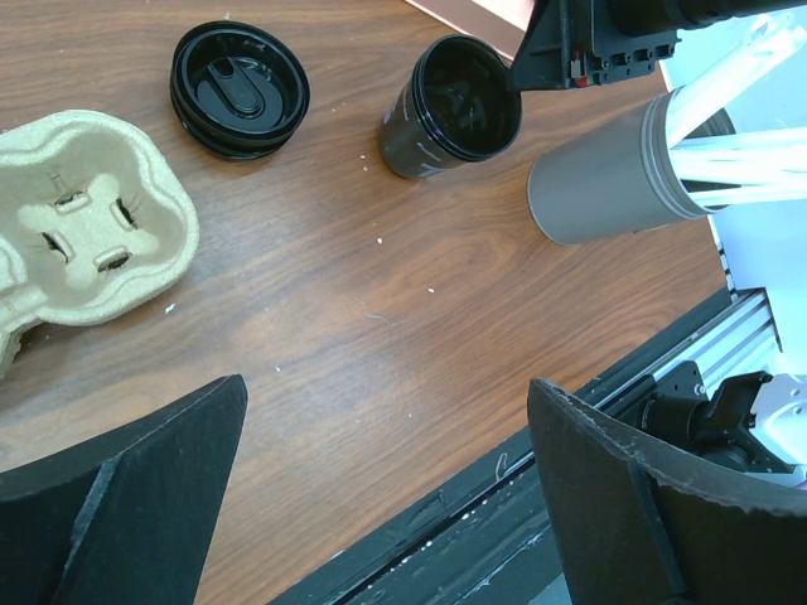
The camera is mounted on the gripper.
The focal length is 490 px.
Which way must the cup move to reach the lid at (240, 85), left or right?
Left
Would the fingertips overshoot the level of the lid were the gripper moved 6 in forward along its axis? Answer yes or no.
No
